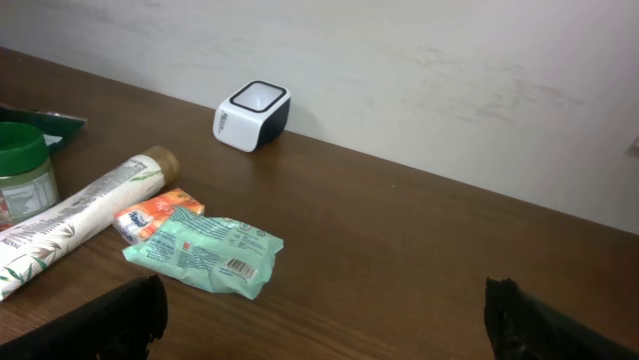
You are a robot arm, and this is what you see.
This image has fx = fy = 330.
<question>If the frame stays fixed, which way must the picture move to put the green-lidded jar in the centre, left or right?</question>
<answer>right</answer>
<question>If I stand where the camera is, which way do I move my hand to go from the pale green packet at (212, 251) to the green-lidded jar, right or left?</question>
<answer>left</answer>
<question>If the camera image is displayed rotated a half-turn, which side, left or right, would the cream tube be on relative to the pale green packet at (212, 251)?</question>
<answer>right</answer>
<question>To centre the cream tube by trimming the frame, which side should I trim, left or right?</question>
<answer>right</answer>
